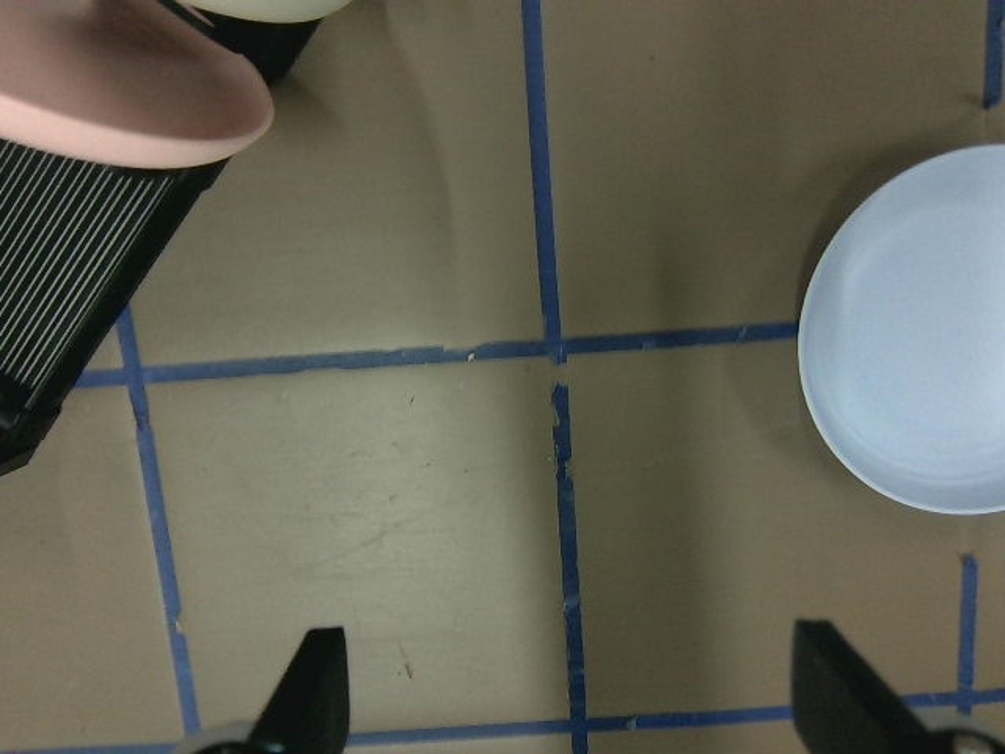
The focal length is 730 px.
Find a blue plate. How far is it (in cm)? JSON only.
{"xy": [917, 322], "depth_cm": 41.0}
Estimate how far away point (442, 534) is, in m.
0.432
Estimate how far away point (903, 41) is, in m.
0.386
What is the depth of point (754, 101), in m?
0.391
